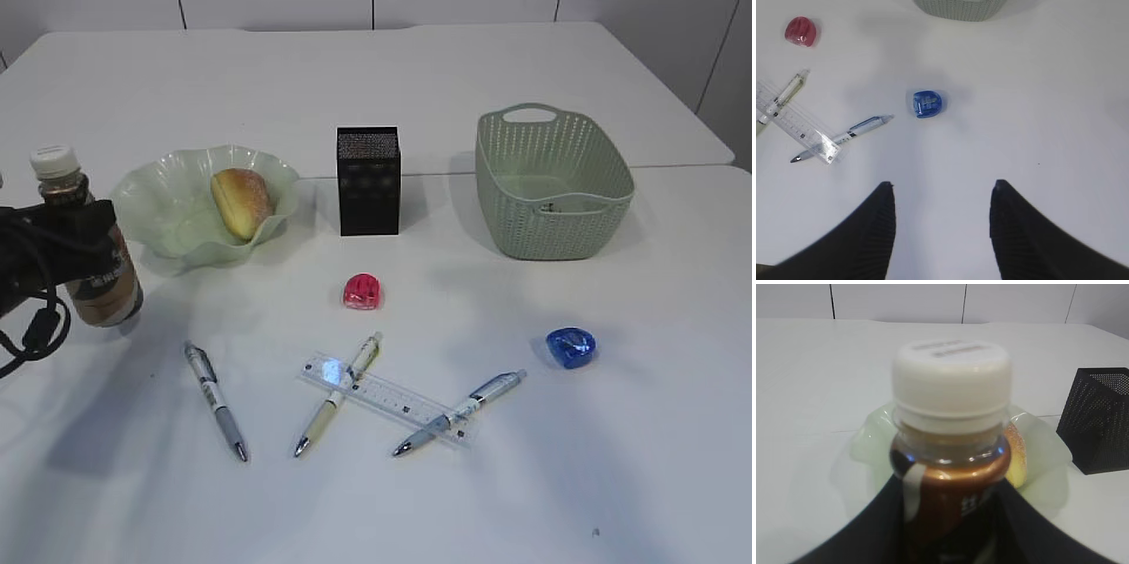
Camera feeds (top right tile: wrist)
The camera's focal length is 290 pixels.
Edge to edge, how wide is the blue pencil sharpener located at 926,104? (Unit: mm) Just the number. 43
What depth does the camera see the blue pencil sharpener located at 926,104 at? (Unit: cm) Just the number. 39.9
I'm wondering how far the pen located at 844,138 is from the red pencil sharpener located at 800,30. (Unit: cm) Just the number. 17.0
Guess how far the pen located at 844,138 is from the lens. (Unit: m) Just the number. 0.402
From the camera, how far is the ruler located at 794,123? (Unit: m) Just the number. 0.413
